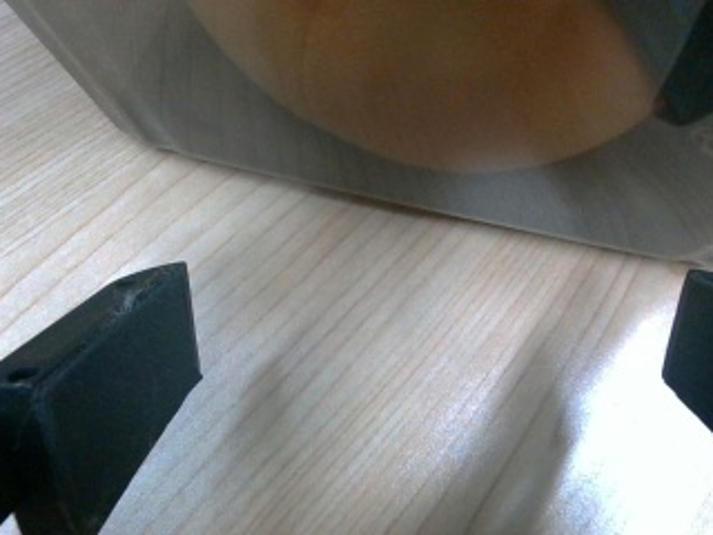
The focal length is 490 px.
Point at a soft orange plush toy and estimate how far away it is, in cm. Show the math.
Position in the image: (466, 85)
Edges: (259, 85), (656, 85)
Span in pixels = 656 − 259 = 397 px
True span ≈ 6.6 cm
Depth = focal length × true span ÷ span in pixels = 490 × 6.6 ÷ 397 = 8.1 cm
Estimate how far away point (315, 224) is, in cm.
13.2
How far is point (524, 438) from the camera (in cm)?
11.3
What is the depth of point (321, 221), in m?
0.132
